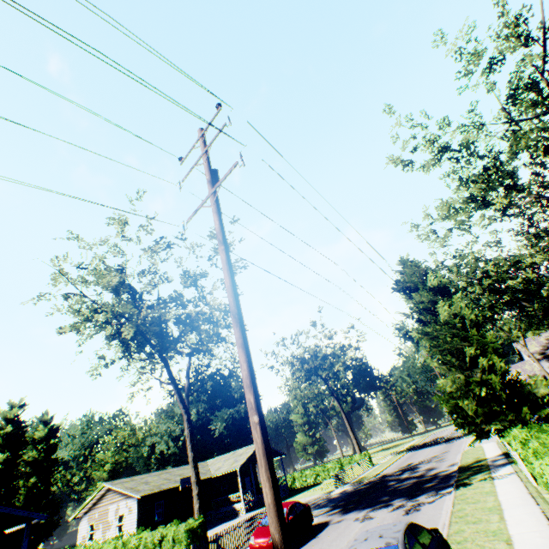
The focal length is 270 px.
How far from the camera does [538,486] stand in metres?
11.9

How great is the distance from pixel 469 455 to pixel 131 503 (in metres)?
32.4

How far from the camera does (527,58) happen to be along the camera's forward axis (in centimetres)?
1458

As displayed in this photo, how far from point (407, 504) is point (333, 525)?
172 inches

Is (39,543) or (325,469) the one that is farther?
(39,543)

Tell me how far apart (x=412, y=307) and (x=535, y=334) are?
28005mm

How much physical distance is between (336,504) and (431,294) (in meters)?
17.9

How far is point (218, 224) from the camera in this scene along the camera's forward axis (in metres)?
5.82

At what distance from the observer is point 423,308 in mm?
23531

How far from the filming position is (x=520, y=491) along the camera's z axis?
38.0 ft

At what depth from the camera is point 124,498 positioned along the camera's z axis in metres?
28.6

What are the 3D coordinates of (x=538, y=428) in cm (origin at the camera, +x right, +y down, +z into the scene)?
(1113, 650, 1159)

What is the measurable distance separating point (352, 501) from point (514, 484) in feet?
37.8

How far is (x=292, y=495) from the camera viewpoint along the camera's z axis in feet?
115

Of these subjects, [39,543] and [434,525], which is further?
[39,543]

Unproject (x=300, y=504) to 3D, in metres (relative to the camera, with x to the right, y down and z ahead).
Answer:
(1.56, 13.75, 16.39)

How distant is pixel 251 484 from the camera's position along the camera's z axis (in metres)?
40.5

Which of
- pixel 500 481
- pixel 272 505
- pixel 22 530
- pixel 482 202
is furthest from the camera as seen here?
pixel 22 530

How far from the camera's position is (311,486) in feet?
123

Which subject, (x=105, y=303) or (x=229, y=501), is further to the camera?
(x=229, y=501)

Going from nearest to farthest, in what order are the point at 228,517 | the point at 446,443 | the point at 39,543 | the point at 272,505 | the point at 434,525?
1. the point at 272,505
2. the point at 434,525
3. the point at 228,517
4. the point at 446,443
5. the point at 39,543

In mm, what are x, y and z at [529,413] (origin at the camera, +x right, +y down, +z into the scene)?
(16081, 8784, 17297)

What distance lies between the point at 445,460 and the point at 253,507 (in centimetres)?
2236
